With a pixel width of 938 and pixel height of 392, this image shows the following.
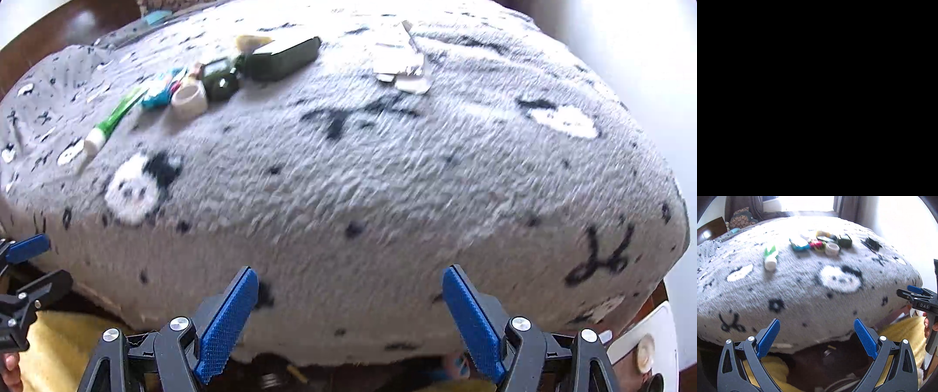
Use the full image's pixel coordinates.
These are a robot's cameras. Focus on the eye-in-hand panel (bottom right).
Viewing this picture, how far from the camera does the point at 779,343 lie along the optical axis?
0.574ft

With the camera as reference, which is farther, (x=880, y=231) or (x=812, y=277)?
(x=880, y=231)

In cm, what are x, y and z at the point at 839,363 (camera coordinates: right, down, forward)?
(12.5, 40.3, 40.2)

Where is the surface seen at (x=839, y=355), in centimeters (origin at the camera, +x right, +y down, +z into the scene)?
(12.1, 35.5, 43.2)

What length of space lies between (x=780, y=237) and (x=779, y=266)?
0.25 m

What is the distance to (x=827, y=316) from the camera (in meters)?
0.16

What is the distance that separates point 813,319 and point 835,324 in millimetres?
50

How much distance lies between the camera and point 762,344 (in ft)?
0.21

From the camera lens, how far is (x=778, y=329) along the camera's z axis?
107mm

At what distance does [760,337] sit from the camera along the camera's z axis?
6.9cm

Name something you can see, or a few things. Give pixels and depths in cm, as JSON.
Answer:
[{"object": "bed", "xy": [802, 292], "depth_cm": 15.6}]

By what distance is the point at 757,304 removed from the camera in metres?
0.14

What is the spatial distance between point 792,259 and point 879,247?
33.0cm

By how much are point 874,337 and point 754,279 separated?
223 millimetres

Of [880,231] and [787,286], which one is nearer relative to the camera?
[787,286]

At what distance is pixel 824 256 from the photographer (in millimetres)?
223

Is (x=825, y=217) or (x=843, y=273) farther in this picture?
(x=825, y=217)

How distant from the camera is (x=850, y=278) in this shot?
0.18 meters
